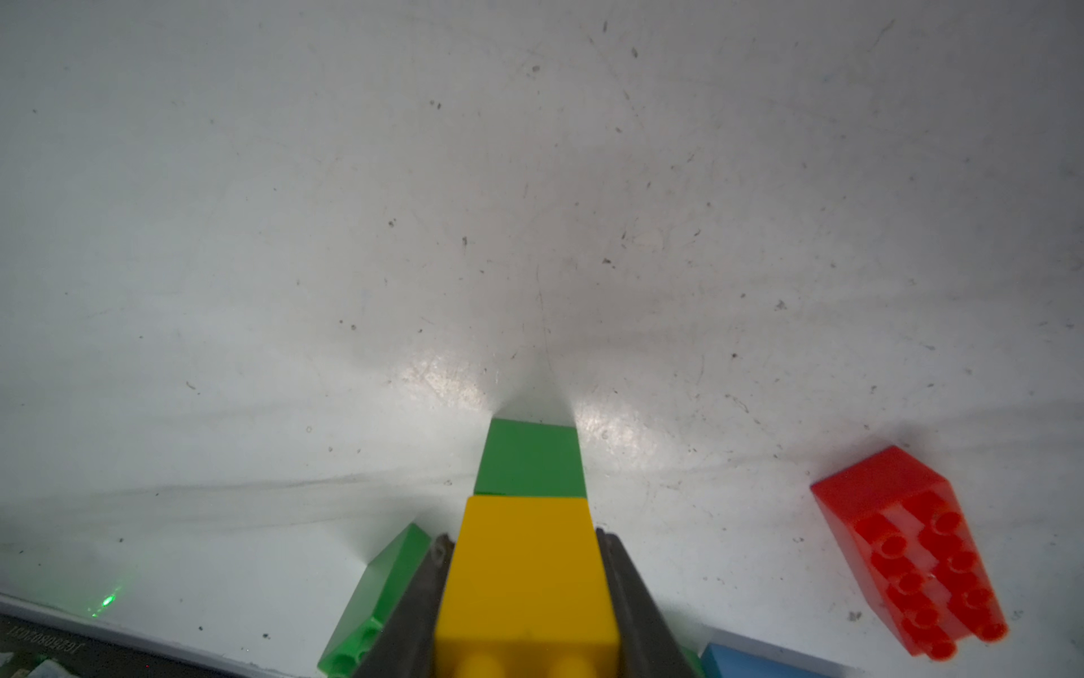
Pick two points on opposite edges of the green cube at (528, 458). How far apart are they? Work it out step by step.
Real size ≈ 3.2 cm
Opposite edges: (482, 456), (581, 461)
Size in pixels = √((581 − 482)² + (461 − 456)²) = 99 px
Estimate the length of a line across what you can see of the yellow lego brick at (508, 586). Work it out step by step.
Real size ≈ 3.0 cm
Opposite edges: (445, 586), (607, 586)
Size in pixels = 607 − 445 = 162 px
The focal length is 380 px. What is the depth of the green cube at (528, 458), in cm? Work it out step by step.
Depth = focal length × real size ÷ size in pixels = 380 × 3.2 ÷ 99 = 12.3 cm
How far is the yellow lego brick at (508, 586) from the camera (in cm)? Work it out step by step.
Depth = focal length × real size ÷ size in pixels = 380 × 3.0 ÷ 162 = 7.0 cm
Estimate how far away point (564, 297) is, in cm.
12.5
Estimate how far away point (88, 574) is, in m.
0.17
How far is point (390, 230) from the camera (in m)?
0.12
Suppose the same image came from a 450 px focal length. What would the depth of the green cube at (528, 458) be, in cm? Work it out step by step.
Depth = focal length × real size ÷ size in pixels = 450 × 3.2 ÷ 99 = 14.5 cm
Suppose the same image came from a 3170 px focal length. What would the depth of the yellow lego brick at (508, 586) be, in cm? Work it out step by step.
Depth = focal length × real size ÷ size in pixels = 3170 × 3.0 ÷ 162 = 58.7 cm
